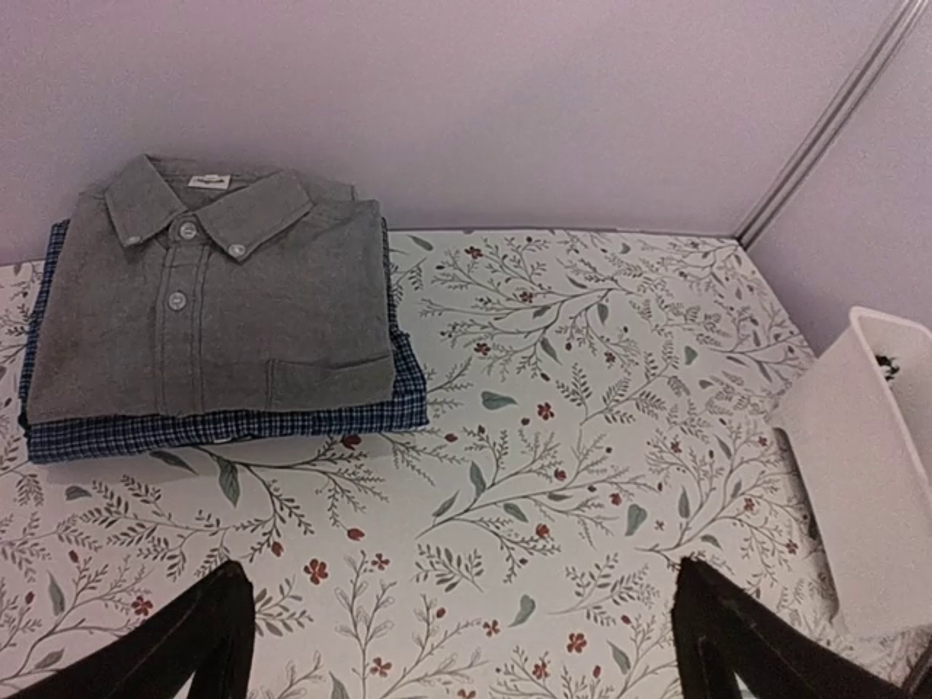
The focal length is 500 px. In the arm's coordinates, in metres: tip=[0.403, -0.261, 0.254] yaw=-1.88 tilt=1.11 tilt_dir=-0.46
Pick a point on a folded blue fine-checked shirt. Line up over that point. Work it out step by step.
Folded blue fine-checked shirt: pixel (220, 428)
Where the gripper would land: (359, 637)
Gap right in the image ≈ -0.103 m
Gap up in the image ≈ 0.111 m
Image right, in the arm's axes = (cos(yaw), sin(yaw)) = (cos(-1.88), sin(-1.88)) = (-0.304, -0.953)
Image up, in the arm's axes = (-sin(yaw), cos(yaw)) = (0.953, -0.304)
Move = gap right × image right + gap up × image up = -0.103 × (-0.304, -0.953) + 0.111 × (0.953, -0.304) = (0.137, 0.064) m
Goal = tip + move = (0.403, -0.261) + (0.137, 0.064) = (0.540, -0.197) m
Length of the move = √(0.137² + 0.064²) = 0.151 m
Lined up already (within 0.02 m)? 0.151 ≥ 0.02, so no
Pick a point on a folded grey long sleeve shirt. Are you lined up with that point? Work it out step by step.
Folded grey long sleeve shirt: pixel (220, 299)
Where the gripper would land: (359, 637)
Gap right in the image ≈ -0.117 m
Gap up in the image ≈ 0.178 m
Image right, in the arm's axes = (cos(yaw), sin(yaw)) = (cos(-1.88), sin(-1.88)) = (-0.304, -0.953)
Image up, in the arm's axes = (-sin(yaw), cos(yaw)) = (0.953, -0.304)
Move = gap right × image right + gap up × image up = -0.117 × (-0.304, -0.953) + 0.178 × (0.953, -0.304) = (0.205, 0.057) m
Goal = tip + move = (0.403, -0.261) + (0.205, 0.057) = (0.608, -0.204) m
Length of the move = √(0.205² + 0.057²) = 0.213 m
Lined up (within 0.02 m)? 0.213 ≥ 0.02, so no
